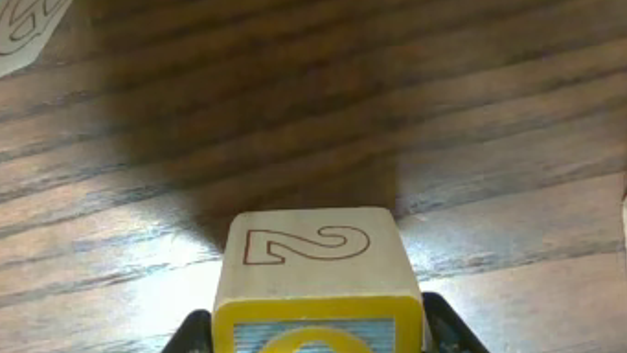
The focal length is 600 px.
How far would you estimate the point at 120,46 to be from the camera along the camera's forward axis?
0.099 m

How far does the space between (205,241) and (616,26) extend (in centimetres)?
8.2

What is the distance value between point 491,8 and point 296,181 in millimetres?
45

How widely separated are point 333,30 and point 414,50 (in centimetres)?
1.4

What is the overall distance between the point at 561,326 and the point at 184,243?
0.249ft

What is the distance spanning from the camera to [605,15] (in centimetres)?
10.0

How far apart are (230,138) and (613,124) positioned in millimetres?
68

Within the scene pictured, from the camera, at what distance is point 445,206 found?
4.38 inches

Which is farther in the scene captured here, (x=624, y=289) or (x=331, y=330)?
(x=624, y=289)

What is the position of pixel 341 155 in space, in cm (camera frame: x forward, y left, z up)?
(10.7, -0.5, 0.4)

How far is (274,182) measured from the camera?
0.356 feet

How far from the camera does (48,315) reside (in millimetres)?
116

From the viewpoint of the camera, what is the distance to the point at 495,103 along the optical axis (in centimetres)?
10.5

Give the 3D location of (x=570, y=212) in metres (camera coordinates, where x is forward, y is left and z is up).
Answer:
(0.113, -0.048, -0.007)

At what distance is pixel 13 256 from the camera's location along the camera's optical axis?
0.367ft

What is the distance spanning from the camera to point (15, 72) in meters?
0.100

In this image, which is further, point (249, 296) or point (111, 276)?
point (111, 276)

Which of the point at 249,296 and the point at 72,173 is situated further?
the point at 72,173

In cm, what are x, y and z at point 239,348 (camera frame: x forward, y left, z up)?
(8.4, 1.0, -2.4)

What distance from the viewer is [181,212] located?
0.110 meters

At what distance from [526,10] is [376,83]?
1.10 inches
